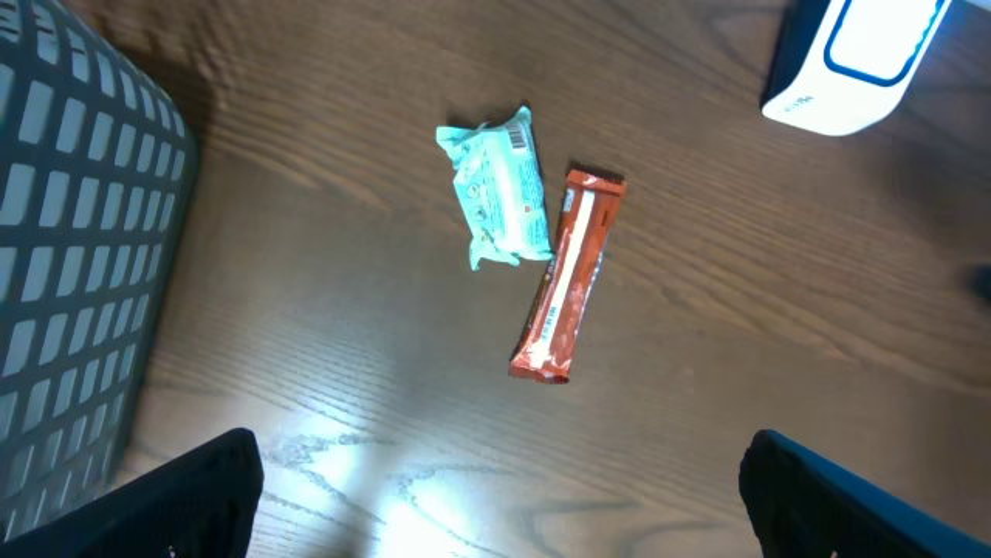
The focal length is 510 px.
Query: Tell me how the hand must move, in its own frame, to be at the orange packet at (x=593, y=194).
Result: Right: 3.2 inches, then down: 2.0 inches, then forward: 13.5 inches.
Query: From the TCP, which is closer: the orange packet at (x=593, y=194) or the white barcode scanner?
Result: The orange packet.
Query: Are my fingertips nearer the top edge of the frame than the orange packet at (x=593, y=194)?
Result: No.
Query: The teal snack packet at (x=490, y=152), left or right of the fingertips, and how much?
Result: Left: 0.2 inches.
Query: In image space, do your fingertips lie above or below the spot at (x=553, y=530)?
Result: Above.
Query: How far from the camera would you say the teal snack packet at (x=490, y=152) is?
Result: 15.1 inches.
